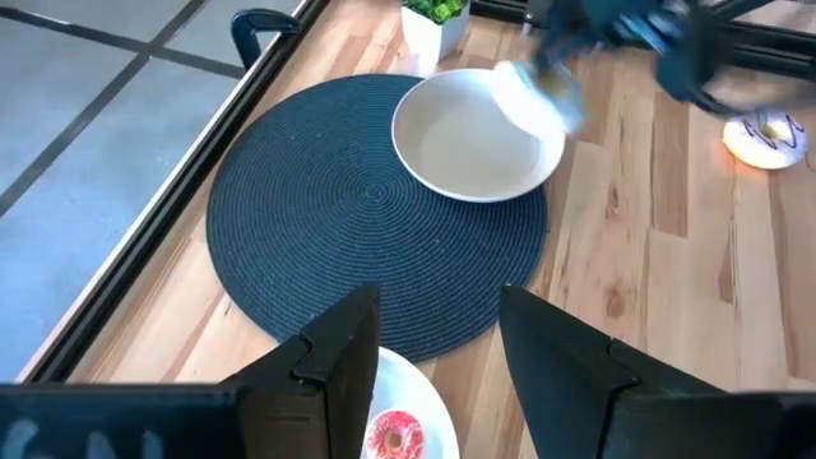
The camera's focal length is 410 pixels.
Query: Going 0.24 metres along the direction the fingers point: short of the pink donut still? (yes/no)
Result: no
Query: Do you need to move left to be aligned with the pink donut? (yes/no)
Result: yes
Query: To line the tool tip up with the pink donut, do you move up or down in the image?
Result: down
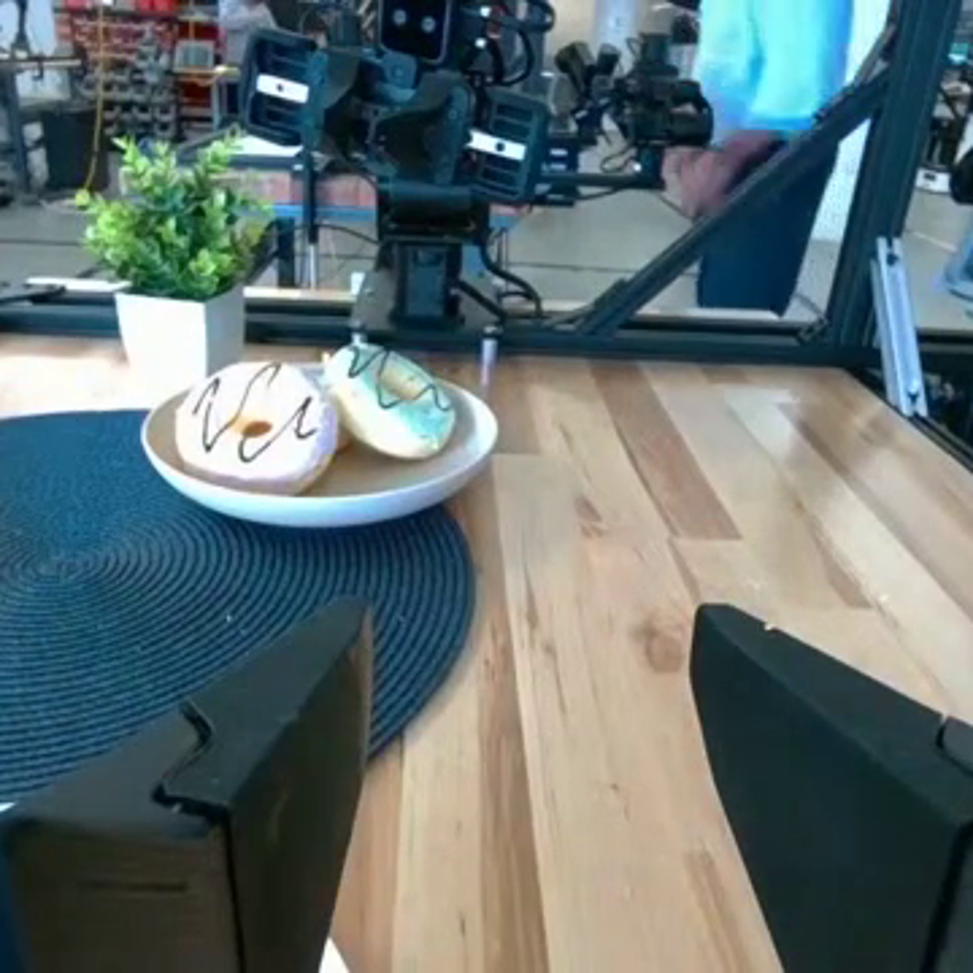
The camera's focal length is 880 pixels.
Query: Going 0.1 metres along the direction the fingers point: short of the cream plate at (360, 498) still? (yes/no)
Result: yes
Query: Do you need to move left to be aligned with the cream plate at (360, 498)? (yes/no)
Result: yes
